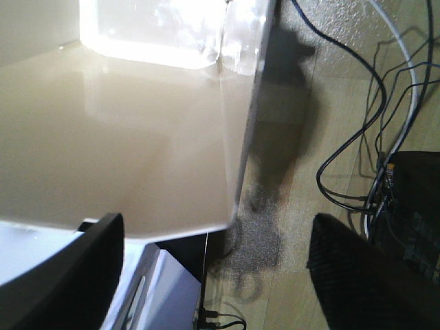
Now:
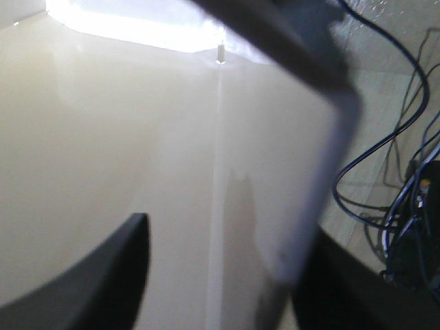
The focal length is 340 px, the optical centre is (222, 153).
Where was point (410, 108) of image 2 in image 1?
[372, 107]
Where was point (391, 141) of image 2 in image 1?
[361, 136]
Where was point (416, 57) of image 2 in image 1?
[372, 65]
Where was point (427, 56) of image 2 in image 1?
[380, 64]
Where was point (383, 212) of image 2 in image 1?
[363, 202]
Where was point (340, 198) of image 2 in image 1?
[325, 190]
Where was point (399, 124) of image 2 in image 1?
[366, 121]
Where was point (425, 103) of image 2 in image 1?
[384, 102]
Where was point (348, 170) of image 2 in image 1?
[328, 164]
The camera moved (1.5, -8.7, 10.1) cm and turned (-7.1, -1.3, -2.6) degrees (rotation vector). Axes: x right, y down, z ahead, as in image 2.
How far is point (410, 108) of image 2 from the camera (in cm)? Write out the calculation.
Match in image 1: (372, 107)
Lens distortion: small
With the camera's turn undone = (372, 107) rotated by (7.1, 1.3, 2.6) degrees = (388, 70)
Disparity in y = 70 - 108 = -38 px
Pixels from centre = 70 - 153 = -83 px
Depth = (focal length · move down - pixels from centre · move ahead) / disparity = (340 · (-8.7) - (-83) · 10.1) / (-38) = (-2958 - (-838.3)) / (-38) = -2119.7 / (-38) = 55.8 cm
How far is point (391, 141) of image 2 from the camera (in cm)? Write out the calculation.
Match in image 1: (361, 136)
Lens distortion: small
With the camera's turn undone = (361, 136) rotated by (7.1, 1.3, 2.6) degrees = (374, 100)
Disparity in y = 100 - 141 = -41 px
Pixels from centre = 100 - 153 = -53 px
Depth = (focal length · move down - pixels from centre · move ahead) / disparity = (340 · (-8.7) - (-53) · 10.1) / (-41) = (-2958 - (-535.3)) / (-41) = -2422.7 / (-41) = 59.1 cm
